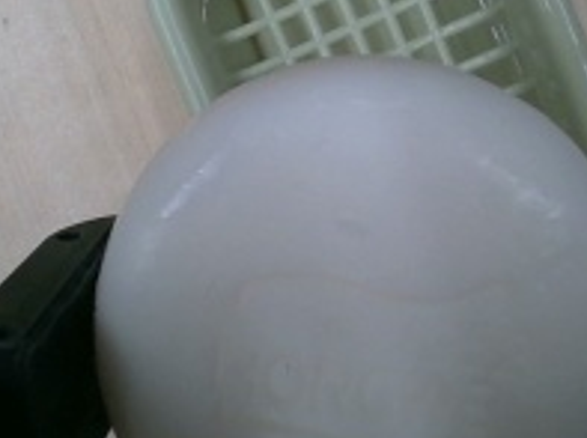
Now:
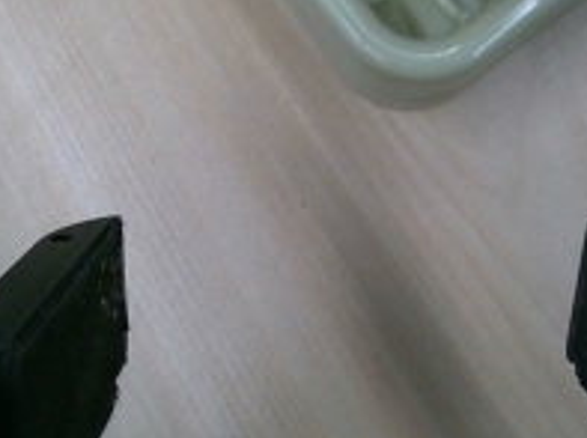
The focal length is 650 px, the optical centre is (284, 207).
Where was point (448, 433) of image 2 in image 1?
out of view
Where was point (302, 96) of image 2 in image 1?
hidden
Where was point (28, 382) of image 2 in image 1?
on the gripper
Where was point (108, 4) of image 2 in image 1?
hidden
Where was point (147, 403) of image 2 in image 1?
out of view
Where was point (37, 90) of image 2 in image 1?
hidden
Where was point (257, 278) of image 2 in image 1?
out of view
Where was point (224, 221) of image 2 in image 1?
out of view
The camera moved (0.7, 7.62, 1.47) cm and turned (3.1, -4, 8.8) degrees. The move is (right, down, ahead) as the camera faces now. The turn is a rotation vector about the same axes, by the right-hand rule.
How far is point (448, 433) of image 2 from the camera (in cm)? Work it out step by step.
Match in image 1: out of view, so can't triangulate
Estimated depth ≈ 16.3 cm
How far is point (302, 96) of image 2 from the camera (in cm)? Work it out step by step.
Match in image 1: hidden, so can't triangulate
Estimated depth ≈ 16.3 cm
